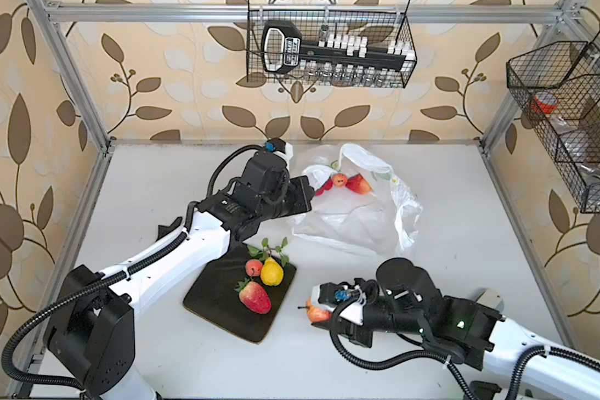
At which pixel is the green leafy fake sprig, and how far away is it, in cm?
(264, 252), 96.3 cm
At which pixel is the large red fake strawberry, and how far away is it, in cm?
(255, 298), 86.7 cm
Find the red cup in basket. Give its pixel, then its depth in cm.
(544, 100), 89.0 cm
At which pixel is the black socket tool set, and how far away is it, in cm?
(343, 57), 84.7 cm
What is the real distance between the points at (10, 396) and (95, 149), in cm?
68.9
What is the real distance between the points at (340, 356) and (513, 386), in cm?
20.7
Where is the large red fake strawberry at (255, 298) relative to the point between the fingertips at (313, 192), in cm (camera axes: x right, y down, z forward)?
-12.0, 22.7, 4.3
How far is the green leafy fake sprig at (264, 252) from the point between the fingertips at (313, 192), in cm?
22.6
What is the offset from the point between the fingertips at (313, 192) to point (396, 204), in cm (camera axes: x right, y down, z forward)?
15.3, 2.2, -5.1
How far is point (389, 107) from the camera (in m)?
1.170
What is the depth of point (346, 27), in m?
0.960
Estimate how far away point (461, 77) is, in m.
1.089
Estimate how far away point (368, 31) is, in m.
0.962
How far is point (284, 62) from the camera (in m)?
0.892
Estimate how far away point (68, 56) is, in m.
1.033
